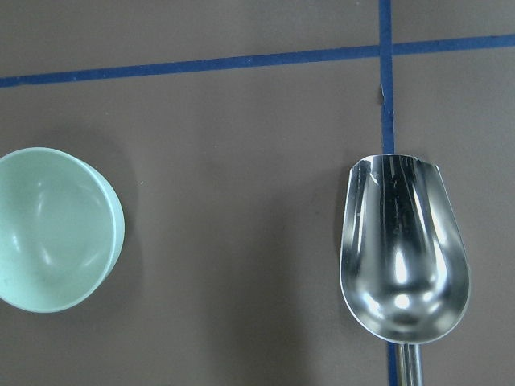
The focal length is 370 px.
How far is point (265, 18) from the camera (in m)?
0.331
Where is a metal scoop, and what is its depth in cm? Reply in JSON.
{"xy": [402, 250], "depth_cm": 30.0}
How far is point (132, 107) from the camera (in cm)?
35.0
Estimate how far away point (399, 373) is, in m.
0.324
